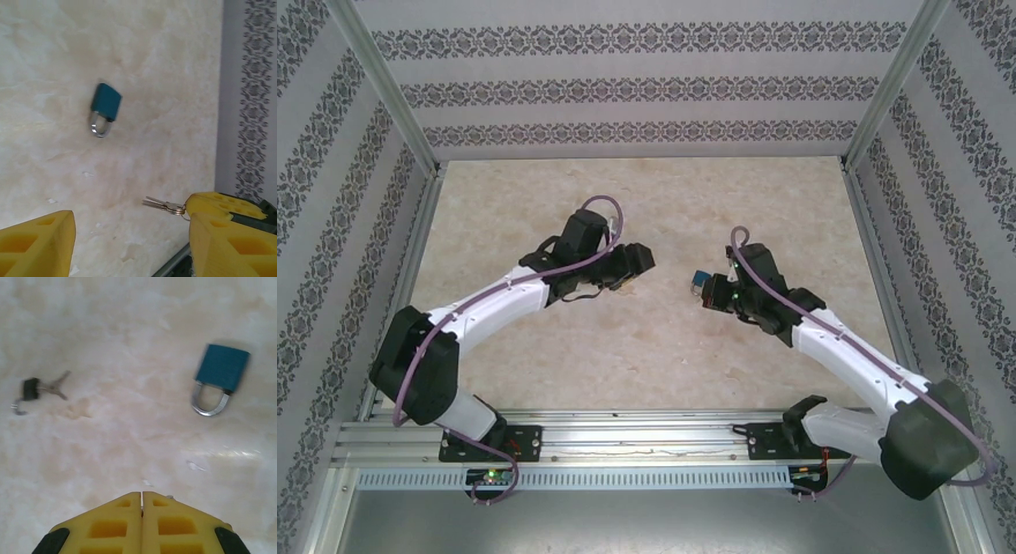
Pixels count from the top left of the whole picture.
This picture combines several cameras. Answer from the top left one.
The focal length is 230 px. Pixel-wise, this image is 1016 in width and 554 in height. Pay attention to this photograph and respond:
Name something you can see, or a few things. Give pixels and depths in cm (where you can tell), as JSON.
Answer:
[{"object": "patterned side wall", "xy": [267, 86], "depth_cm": 59.5}, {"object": "blue padlock", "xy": [105, 104], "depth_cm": 27.3}, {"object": "keys", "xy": [160, 204]}]

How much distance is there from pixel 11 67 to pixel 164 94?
25.6cm

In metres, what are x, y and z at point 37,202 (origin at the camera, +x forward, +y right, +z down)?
(0.225, -0.102, 0.065)

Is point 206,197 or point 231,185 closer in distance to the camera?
point 206,197

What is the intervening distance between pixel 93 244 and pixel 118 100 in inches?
7.37

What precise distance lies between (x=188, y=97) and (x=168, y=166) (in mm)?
150

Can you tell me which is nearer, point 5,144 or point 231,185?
point 5,144

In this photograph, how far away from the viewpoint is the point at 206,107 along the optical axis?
548mm

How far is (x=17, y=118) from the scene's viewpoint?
0.668 feet

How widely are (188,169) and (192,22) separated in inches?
11.84

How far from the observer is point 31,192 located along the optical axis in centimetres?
22.0

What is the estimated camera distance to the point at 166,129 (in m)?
0.41

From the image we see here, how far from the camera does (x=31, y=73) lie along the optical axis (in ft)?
0.69

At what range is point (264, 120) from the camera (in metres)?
0.61

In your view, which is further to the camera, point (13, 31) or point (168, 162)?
point (168, 162)

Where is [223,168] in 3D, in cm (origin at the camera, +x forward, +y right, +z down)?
(67.5, 25.1, 9.0)

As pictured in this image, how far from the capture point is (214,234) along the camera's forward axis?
0.07m

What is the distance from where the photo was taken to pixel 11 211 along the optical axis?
20.5cm
